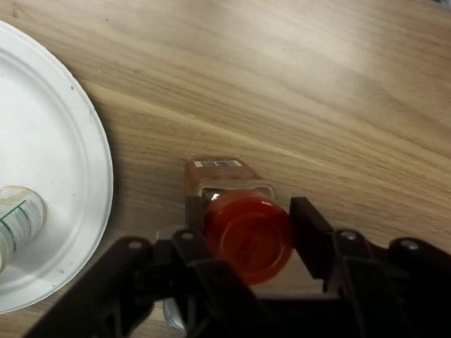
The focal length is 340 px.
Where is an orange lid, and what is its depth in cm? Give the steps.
Position in the image: (246, 221)
Edge pixels: (215, 200), (284, 265)
Span in pixels = sqrt((284 - 215)^2 + (265 - 200)^2) = 95 px
Real span: about 4.4 cm
Depth = focal length * real span / span in pixels = 340 * 4.4 / 95 = 15.7 cm
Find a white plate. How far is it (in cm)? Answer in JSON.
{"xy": [23, 136], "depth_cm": 24.8}
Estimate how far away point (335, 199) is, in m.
0.268
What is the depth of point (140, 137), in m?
0.252
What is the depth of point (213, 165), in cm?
22.0
